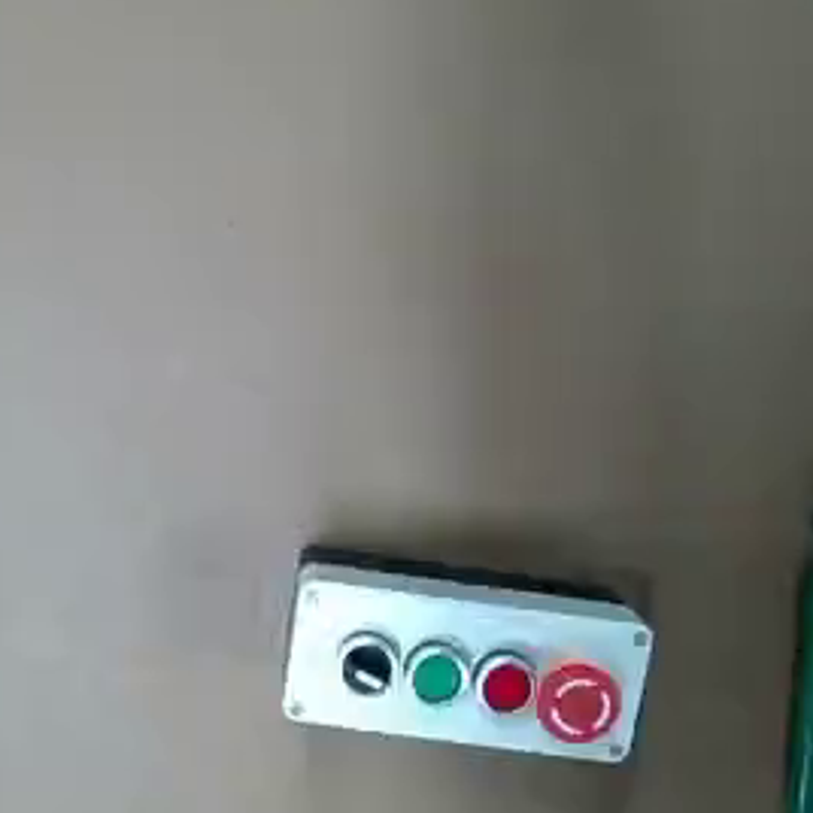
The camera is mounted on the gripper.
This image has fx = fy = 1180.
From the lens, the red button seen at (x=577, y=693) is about 54.8 cm away.
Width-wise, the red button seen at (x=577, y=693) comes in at 3.8 cm.
